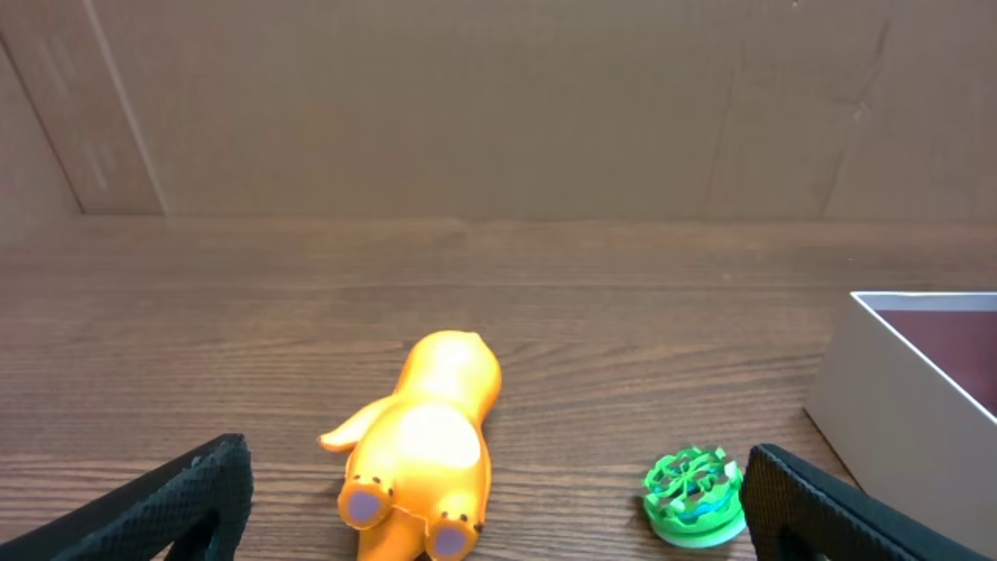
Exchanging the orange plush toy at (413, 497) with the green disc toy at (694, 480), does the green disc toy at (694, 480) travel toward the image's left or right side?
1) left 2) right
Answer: 1
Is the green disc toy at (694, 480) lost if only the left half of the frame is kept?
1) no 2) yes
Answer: 2
